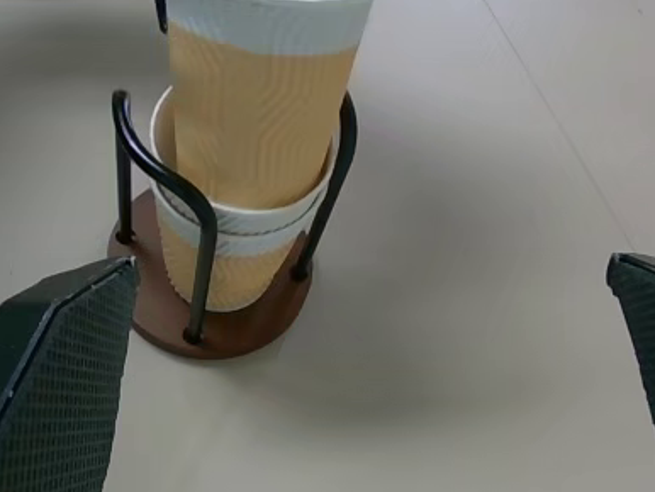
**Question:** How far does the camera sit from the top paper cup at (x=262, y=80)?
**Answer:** The top paper cup at (x=262, y=80) lies at roughly 8.0 in from the camera.

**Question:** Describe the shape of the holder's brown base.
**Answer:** Round and flat

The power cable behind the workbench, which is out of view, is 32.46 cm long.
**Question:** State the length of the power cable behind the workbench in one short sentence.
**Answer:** The power cable behind the workbench is 32.46 cm long.

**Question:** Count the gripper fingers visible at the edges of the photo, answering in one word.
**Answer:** Two

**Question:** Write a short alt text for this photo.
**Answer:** Paper cups are stacked in a holder with black rails and a brown base on a pale surface.

